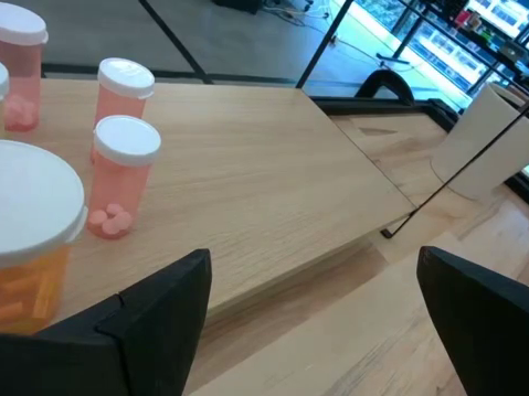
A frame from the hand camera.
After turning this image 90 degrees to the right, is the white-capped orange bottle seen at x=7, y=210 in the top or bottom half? top
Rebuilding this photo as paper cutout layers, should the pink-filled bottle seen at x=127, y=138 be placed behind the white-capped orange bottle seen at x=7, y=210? yes
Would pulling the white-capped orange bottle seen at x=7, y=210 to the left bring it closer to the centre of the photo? no
